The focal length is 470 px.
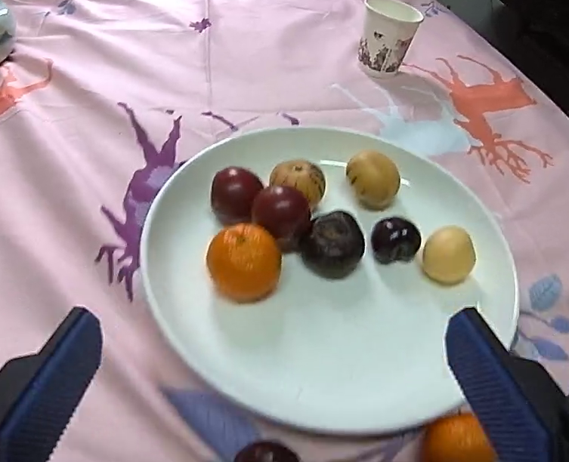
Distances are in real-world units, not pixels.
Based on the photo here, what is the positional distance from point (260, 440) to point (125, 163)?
25.9 centimetres

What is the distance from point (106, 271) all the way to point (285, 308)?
12.3 cm

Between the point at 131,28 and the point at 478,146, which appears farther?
the point at 131,28

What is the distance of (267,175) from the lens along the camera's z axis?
367 millimetres

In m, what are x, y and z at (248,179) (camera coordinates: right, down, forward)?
(-0.025, -0.036, 0.320)

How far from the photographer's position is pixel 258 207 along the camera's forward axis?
0.303 m

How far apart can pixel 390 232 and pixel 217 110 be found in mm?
222

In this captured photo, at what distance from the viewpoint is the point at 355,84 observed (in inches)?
19.95

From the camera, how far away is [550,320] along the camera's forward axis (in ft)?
1.026

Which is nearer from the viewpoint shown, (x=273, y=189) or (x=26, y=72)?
(x=273, y=189)

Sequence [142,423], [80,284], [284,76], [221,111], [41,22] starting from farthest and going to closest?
[41,22]
[284,76]
[221,111]
[80,284]
[142,423]

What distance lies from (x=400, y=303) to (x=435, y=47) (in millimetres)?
435

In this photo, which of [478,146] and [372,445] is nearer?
[372,445]

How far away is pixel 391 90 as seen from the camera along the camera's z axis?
19.89 inches

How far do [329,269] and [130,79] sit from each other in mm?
319

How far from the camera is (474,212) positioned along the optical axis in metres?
0.345

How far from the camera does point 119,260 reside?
296mm

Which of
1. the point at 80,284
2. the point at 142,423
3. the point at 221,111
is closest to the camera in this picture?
the point at 142,423

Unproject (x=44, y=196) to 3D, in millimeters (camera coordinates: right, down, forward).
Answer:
(-193, -24, 339)

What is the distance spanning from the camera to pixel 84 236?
31.5 centimetres

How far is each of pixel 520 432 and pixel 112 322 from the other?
25.2 centimetres

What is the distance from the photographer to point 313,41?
1.867 feet

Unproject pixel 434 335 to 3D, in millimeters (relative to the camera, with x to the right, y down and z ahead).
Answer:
(100, 71, 294)
